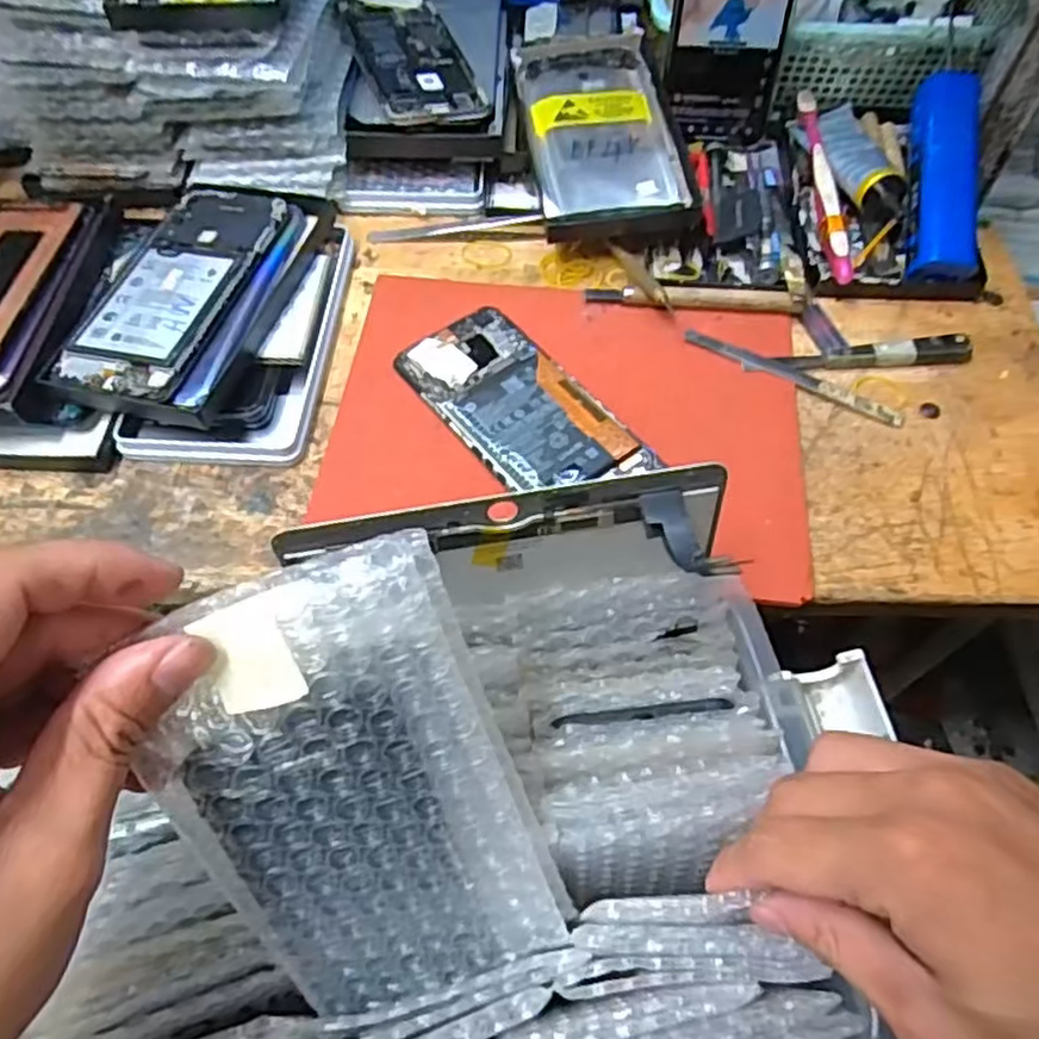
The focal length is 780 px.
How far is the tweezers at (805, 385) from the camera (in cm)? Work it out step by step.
Edges: (684, 333), (901, 420)
Actual size across the line of sight ~ 13.5 cm
Apparent size = sqrt((901 - 684)**2 + (420 - 333)**2) = 234 px
Distance from the camera = focal length * actual size / apparent size = 780 * 13.5 / 234 = 45.0 cm
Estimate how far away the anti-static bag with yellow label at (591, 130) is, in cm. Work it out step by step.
Edges: (582, 37), (620, 217)
Actual size across the line of sight ~ 12.2 cm
Apparent size = sqrt((620 - 582)**2 + (217 - 37)**2) = 184 px
Distance from the camera = focal length * actual size / apparent size = 780 * 12.2 / 184 = 51.7 cm
